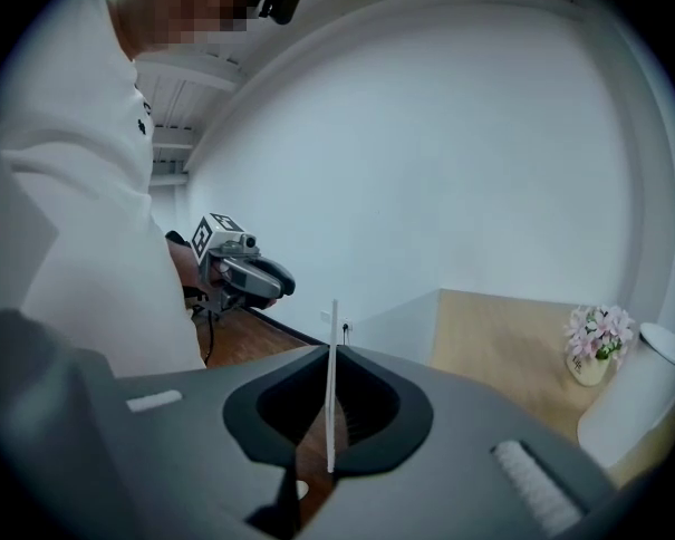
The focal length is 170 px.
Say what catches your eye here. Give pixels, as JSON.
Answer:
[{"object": "card", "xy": [331, 370]}]

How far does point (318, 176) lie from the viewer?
3.322 ft

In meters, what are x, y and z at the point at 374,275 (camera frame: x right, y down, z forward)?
(0.219, 0.030, 0.992)

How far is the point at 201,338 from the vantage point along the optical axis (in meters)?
1.490

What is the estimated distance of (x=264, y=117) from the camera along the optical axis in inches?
44.35

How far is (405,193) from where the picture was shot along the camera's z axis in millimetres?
762

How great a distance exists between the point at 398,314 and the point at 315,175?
103.2 centimetres

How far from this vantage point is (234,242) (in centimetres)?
24.5

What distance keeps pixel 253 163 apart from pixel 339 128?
3.220 ft

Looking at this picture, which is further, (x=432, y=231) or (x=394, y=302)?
(x=394, y=302)

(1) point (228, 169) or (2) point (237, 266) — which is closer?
(2) point (237, 266)

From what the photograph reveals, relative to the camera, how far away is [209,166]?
190.4cm

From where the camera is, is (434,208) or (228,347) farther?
(228,347)

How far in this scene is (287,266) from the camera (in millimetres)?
1434

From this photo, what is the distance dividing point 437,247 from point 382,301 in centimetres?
45.6

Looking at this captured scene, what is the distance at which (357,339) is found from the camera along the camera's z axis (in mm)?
1213

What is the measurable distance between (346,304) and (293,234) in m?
0.664

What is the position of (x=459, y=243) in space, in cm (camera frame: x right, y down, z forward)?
(56.6, -11.8, 68.5)
